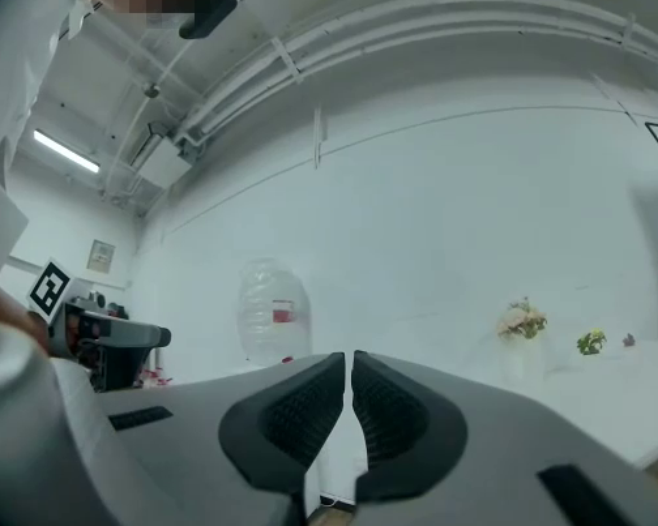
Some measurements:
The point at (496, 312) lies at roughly 62.5 centimeters from the camera.
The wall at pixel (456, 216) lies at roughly 79.4 centimeters from the camera.
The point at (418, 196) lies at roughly 90.6 centimeters from the camera.
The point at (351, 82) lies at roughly 147.4 centimeters from the camera.
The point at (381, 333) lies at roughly 83.4 centimeters from the camera.
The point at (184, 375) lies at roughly 147.4 centimeters from the camera.
